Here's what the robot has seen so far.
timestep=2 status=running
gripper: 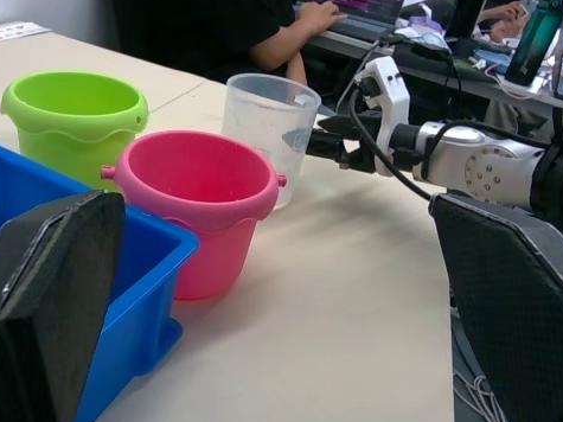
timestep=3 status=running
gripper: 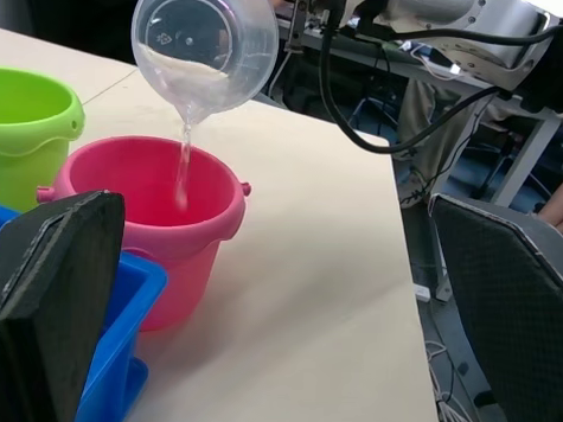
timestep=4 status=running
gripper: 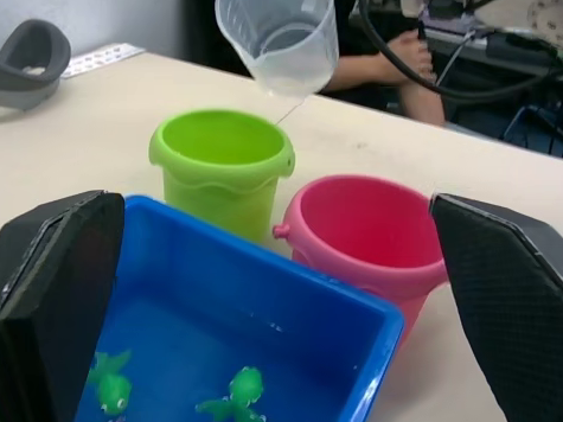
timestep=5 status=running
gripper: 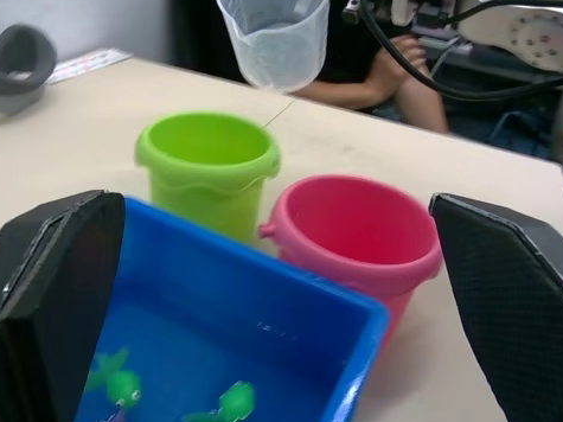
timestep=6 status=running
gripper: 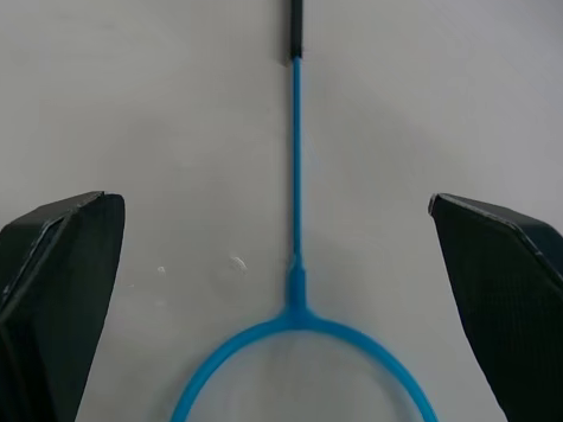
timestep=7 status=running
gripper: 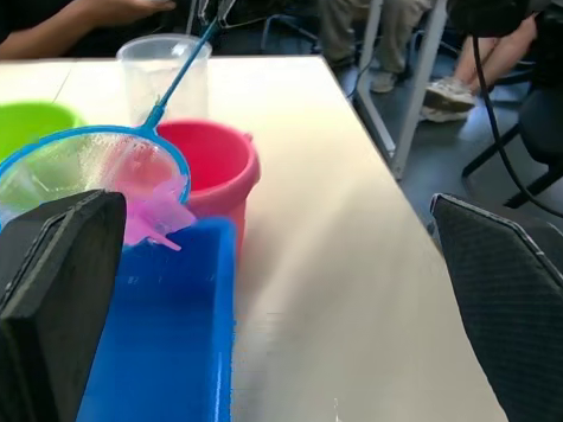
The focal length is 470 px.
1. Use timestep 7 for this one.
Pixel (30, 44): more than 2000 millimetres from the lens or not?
No.
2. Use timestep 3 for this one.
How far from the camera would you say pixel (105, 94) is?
Roughly 636 millimetres.
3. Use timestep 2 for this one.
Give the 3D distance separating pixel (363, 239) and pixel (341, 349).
Roughly 147 millimetres.
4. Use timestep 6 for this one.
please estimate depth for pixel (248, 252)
Roughly 130 millimetres.
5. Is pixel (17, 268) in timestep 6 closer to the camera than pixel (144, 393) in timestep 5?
Yes.
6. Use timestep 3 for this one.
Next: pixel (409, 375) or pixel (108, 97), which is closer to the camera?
Pixel (409, 375).
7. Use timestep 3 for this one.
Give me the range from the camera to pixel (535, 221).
Roughly 79 millimetres.
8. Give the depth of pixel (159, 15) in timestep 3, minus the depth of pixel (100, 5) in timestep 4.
-493 millimetres.
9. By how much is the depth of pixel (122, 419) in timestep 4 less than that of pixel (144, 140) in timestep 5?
102 millimetres.
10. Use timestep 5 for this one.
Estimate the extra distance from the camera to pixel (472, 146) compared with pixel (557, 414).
Roughly 619 millimetres.
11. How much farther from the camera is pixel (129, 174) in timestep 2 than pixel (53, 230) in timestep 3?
223 millimetres.
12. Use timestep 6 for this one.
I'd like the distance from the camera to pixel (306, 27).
Roughly 145 millimetres.
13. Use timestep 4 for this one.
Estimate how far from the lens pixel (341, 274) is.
Roughly 267 millimetres.
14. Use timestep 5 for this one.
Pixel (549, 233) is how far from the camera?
Roughly 75 millimetres.
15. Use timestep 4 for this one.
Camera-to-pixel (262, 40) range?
Roughly 423 millimetres.
